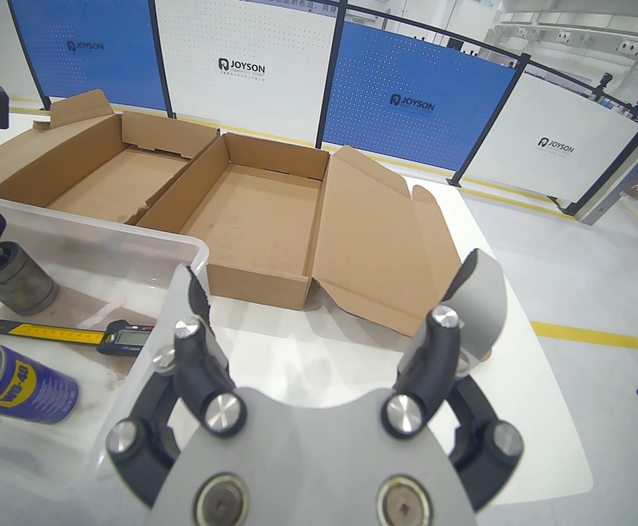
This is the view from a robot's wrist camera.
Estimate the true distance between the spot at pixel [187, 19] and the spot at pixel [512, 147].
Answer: 3.03 metres
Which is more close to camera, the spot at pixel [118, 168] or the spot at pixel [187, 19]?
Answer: the spot at pixel [118, 168]
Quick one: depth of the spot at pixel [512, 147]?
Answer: 2.15 metres
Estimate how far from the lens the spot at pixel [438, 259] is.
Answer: 0.40 metres
